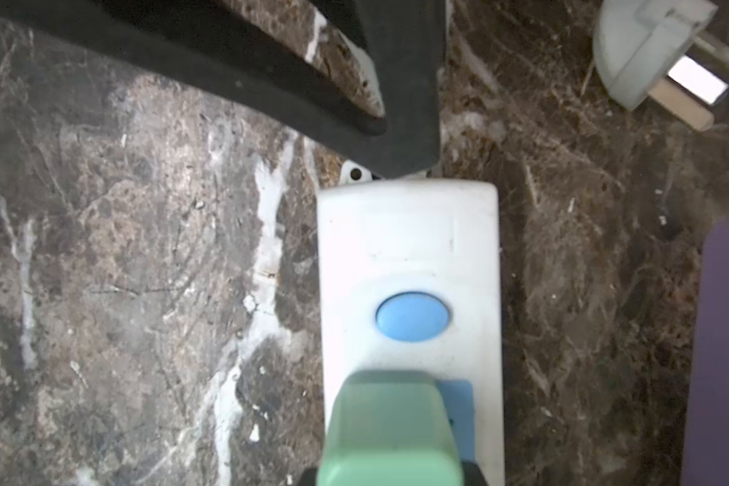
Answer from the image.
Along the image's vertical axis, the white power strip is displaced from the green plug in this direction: up.
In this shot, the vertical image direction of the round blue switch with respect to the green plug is up.
